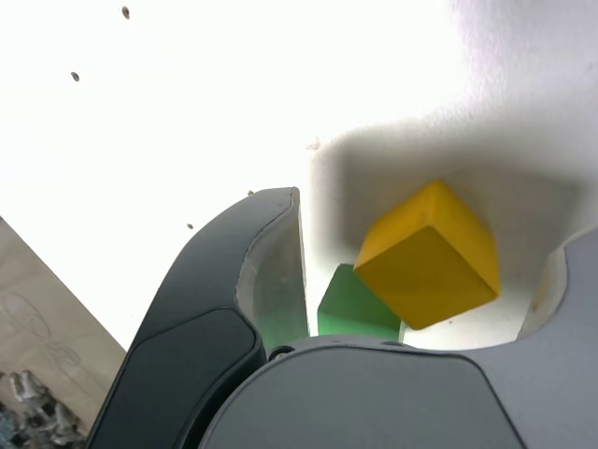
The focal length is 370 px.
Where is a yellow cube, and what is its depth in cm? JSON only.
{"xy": [428, 262], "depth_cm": 13.8}
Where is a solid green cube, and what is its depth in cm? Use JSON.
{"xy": [349, 309], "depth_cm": 17.6}
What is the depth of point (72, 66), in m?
0.20
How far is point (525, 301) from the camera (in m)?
0.17
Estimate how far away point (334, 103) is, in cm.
16.0
